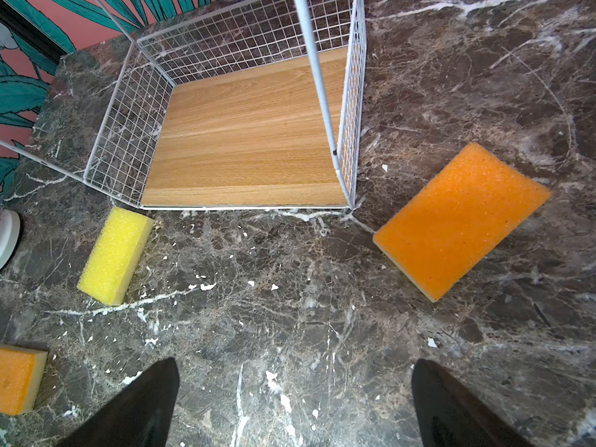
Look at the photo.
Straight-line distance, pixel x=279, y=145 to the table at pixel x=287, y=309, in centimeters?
17.5 centimeters.
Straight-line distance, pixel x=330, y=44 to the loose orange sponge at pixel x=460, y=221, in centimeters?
26.7 centimeters.
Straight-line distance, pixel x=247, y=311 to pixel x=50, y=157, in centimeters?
54.3 centimeters.
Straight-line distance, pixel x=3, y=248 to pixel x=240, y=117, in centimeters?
47.7 centimeters.
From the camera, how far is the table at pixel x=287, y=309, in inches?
10.0 inches.
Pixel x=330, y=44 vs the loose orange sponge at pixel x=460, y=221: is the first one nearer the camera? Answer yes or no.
No.
